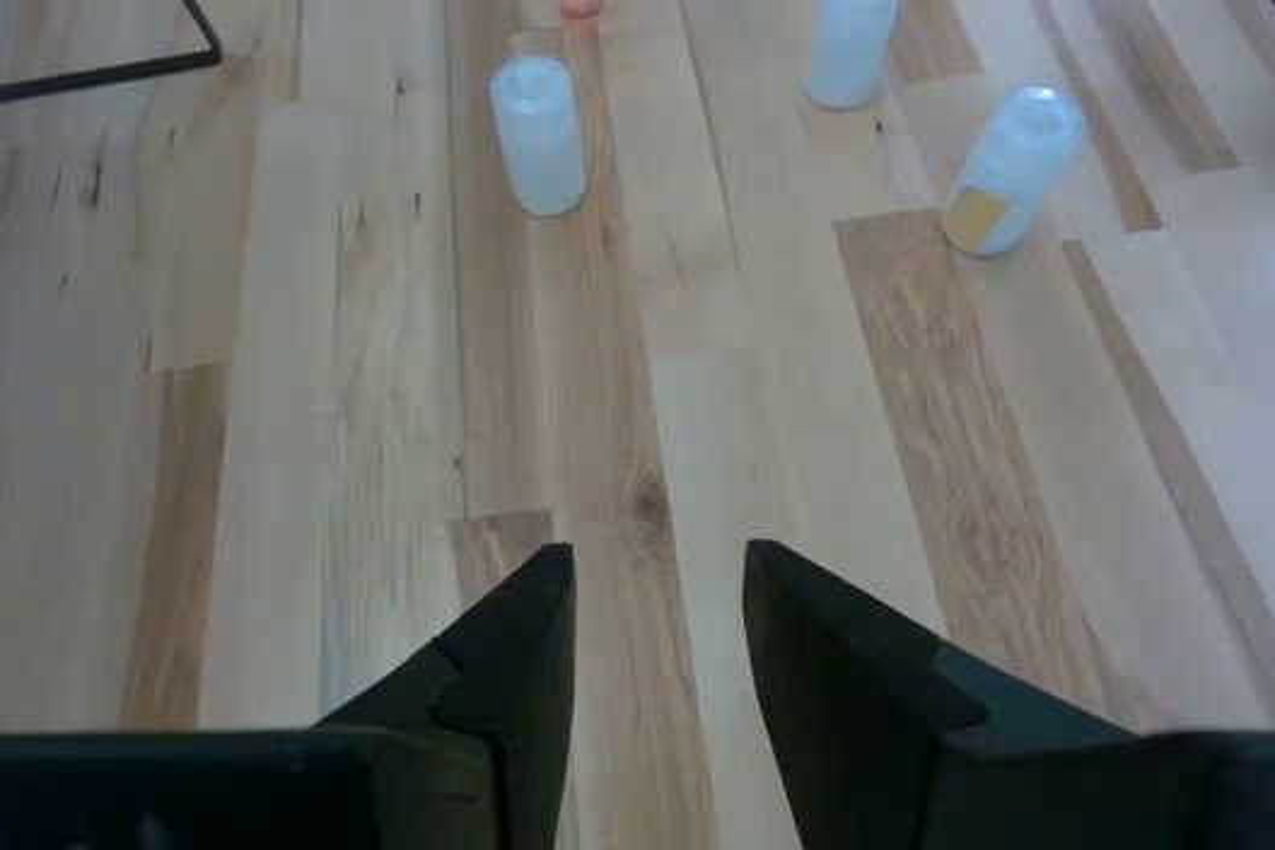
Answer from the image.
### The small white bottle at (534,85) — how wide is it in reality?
~3.3 cm

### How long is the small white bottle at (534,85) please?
~6.5 cm

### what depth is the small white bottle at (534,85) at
~30.3 cm

